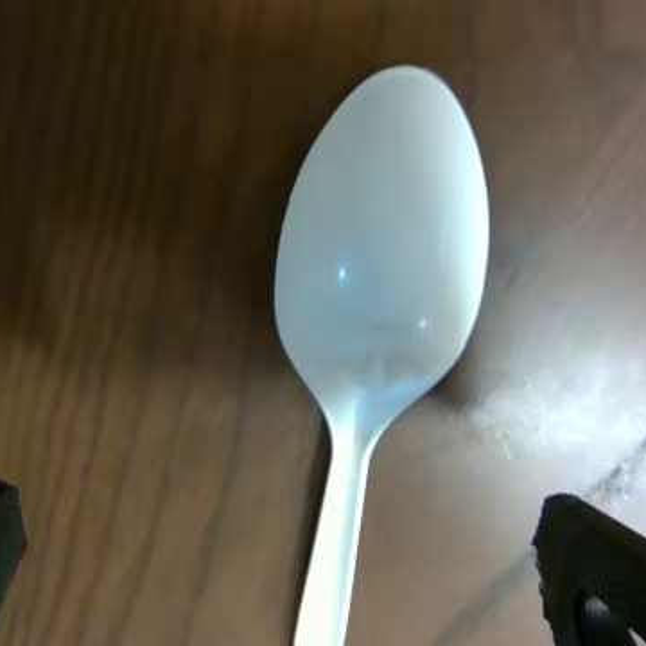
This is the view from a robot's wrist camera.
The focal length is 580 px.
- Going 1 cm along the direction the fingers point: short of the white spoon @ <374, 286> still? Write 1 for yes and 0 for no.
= 1
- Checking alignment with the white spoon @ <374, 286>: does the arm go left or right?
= right
